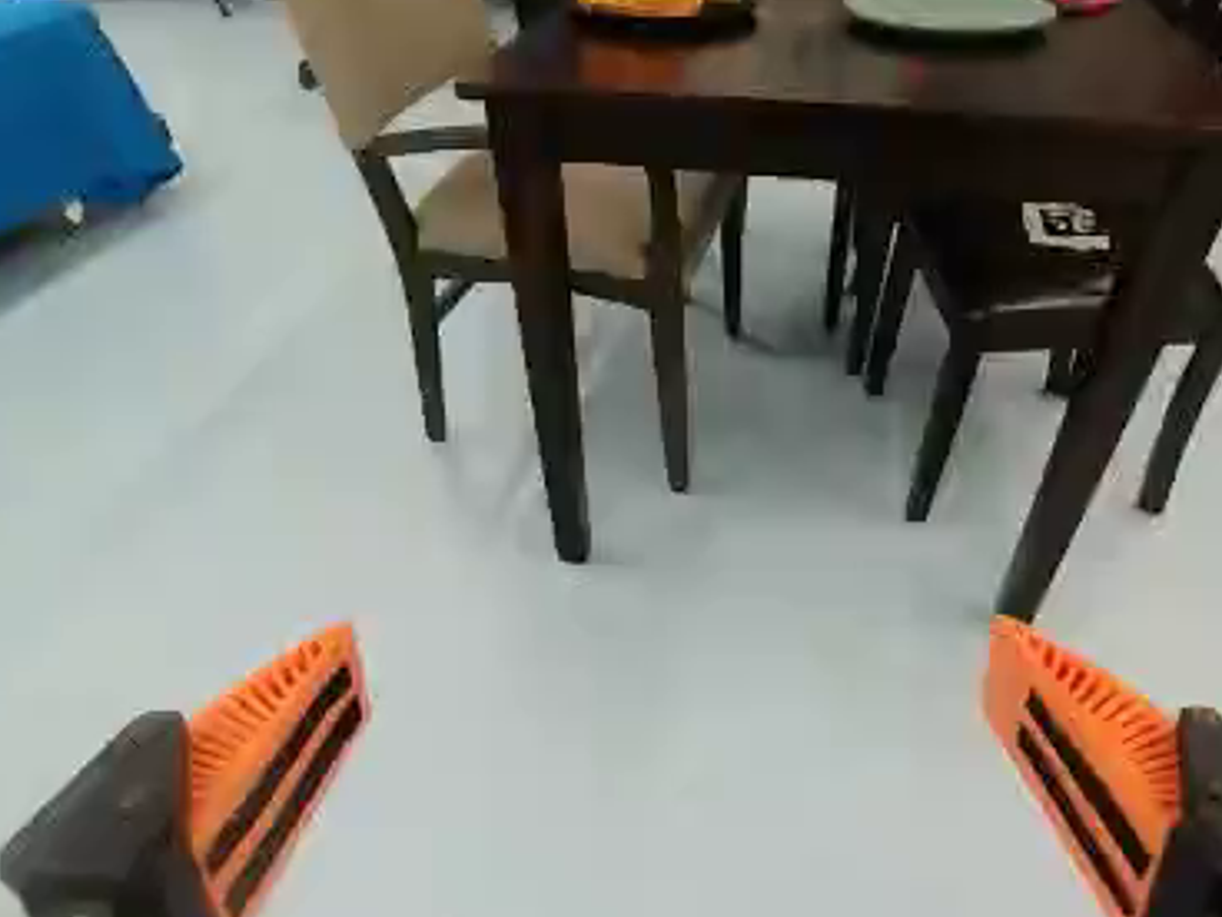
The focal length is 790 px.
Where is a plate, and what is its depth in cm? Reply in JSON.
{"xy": [934, 8], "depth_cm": 98.6}
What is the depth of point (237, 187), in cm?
236.9
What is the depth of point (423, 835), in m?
0.932
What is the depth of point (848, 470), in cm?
139.6
